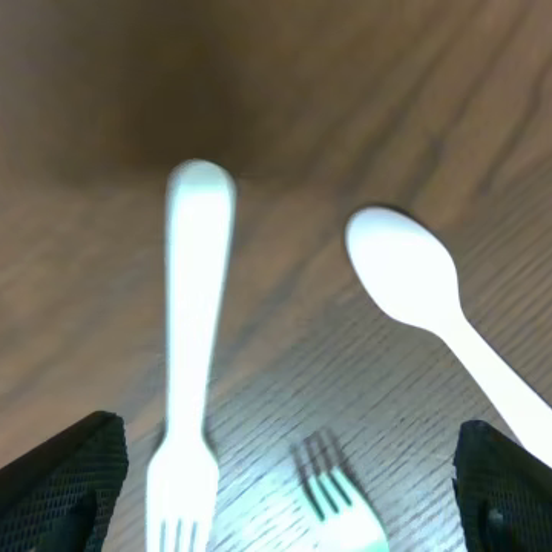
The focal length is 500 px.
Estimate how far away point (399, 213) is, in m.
0.20
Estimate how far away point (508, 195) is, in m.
0.20
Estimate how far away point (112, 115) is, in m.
0.19
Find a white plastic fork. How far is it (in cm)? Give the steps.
Position in the image: (347, 514)
Edge pixels: (319, 519), (370, 507)
Apparent span = √((370 - 319)² + (519 - 507)²) = 52 px
Physical span ≈ 2.1 cm
Depth = focal length × physical span / apparent span = 500 × 2.1 / 52 = 20.2 cm
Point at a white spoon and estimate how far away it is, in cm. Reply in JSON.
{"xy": [399, 255], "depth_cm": 19.2}
